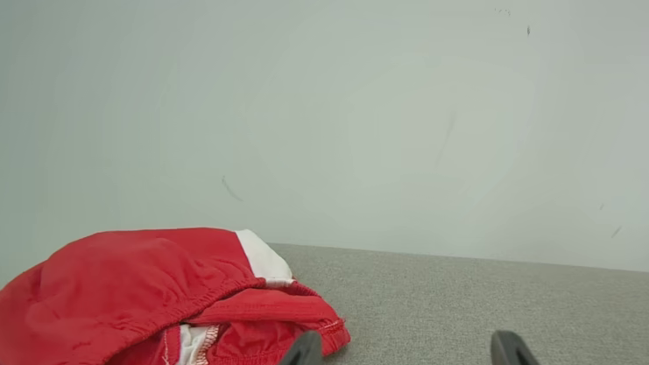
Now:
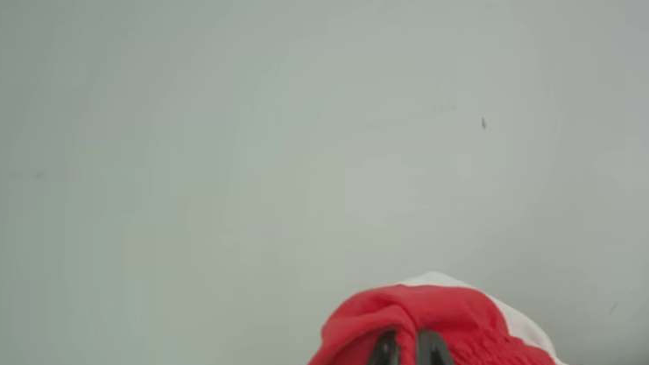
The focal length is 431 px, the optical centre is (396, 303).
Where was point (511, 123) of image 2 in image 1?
[548, 49]
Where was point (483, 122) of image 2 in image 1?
[528, 45]
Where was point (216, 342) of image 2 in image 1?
[318, 178]
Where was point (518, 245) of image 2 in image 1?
[547, 150]
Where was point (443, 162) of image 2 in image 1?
[495, 70]
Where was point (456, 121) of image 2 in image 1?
[508, 41]
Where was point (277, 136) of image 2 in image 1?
[388, 33]
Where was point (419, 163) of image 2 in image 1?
[478, 67]
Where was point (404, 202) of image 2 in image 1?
[463, 96]
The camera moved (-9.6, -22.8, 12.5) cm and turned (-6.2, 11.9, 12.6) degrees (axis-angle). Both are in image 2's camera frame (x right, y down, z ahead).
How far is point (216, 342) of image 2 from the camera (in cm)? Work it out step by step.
In image 1: (318, 178)
Lens distortion: small
Without the rotation = (318, 178) rotated by (6.2, -11.9, -12.6) degrees = (182, 148)
Shift in y = 148 - 342 = -194 px
Pixels from centre = 148 - 303 = -155 px
Depth = (focal length * move down - pixels from centre * move ahead) / shift = (431 * (-22.8) - (-155) * 12.5) / (-194) = (-9826.8 - (-1937.5)) / (-194) = -7889.3 / (-194) = 40.7 cm
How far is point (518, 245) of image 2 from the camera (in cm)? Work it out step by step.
In image 1: (547, 150)
Lens distortion: small
Without the rotation = (547, 150) rotated by (6.2, -11.9, -12.6) degrees = (416, 83)
Shift in y = 83 - 245 = -162 px
Pixels from centre = 83 - 303 = -220 px
Depth = (focal length * move down - pixels from centre * move ahead) / shift = (431 * (-22.8) - (-220) * 12.5) / (-162) = (-9826.8 - (-2750)) / (-162) = -7076.8 / (-162) = 43.7 cm
